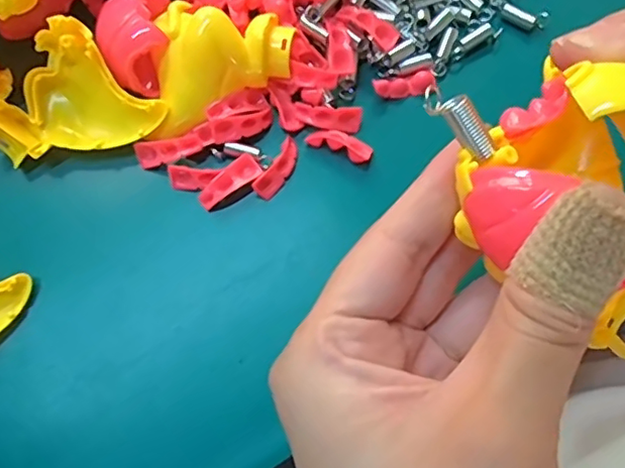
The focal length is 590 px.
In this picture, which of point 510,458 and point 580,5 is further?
point 580,5

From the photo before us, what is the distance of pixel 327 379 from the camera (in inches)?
5.54

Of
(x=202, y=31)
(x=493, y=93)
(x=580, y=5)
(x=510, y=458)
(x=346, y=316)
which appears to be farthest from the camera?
(x=580, y=5)

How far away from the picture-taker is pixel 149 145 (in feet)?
0.844

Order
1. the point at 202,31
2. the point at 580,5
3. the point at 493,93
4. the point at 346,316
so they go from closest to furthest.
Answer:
the point at 346,316
the point at 202,31
the point at 493,93
the point at 580,5

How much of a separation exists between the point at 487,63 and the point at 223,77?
0.406 ft

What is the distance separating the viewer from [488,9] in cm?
27.6

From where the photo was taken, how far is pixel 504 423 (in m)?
0.116

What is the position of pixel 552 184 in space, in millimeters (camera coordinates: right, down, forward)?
(54, -11, 133)

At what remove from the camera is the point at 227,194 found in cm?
25.4

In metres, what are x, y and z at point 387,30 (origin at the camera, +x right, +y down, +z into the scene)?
(0.033, -0.091, 0.262)

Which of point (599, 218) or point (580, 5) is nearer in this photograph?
point (599, 218)

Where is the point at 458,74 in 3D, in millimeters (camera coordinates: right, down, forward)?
(69, -75, 275)

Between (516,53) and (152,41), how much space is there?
0.546 feet

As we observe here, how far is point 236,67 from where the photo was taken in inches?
9.89

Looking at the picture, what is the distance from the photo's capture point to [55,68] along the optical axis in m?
0.261

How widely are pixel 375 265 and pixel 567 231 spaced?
0.050 metres

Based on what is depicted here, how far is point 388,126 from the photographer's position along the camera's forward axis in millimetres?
267

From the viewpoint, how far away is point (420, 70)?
0.269m

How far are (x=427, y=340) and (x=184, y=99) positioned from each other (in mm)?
150

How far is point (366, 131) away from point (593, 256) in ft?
0.522

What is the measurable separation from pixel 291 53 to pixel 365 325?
149mm
